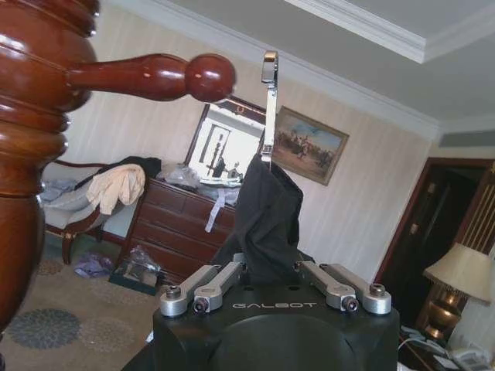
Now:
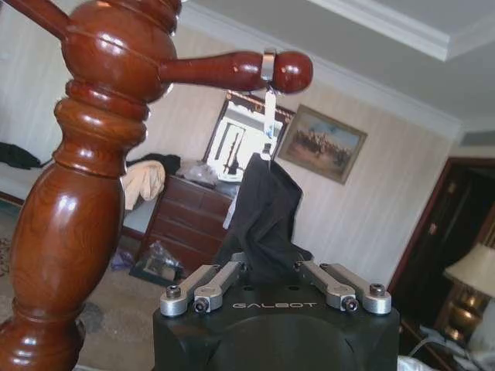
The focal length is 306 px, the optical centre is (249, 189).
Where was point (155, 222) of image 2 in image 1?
[135, 226]
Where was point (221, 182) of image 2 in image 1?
[203, 184]
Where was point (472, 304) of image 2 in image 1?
[451, 303]
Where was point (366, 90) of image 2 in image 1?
[347, 91]
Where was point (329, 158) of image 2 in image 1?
[312, 159]
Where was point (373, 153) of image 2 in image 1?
[355, 154]
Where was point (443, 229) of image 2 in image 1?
[424, 229]
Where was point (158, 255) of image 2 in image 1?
[139, 260]
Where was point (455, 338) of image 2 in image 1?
[435, 337]
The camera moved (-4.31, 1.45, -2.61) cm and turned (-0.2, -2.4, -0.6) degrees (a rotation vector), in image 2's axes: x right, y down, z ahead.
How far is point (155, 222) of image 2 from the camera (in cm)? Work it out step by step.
Same point in image 1: (135, 226)
Lens distortion: small
Without the rotation = (135, 226) rotated by (0.2, 2.4, 0.6) degrees = (149, 223)
Disparity in x = 149 - 155 = -6 px, too small to triangulate
Estimated depth ≈ 282.4 cm
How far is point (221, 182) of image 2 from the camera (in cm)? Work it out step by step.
Same point in image 1: (203, 184)
Lens distortion: small
Without the rotation = (203, 184) rotated by (0.2, 2.4, 0.6) degrees = (216, 183)
Disparity in x = 216 - 221 = -5 px, too small to triangulate
Estimated depth ≈ 290.7 cm
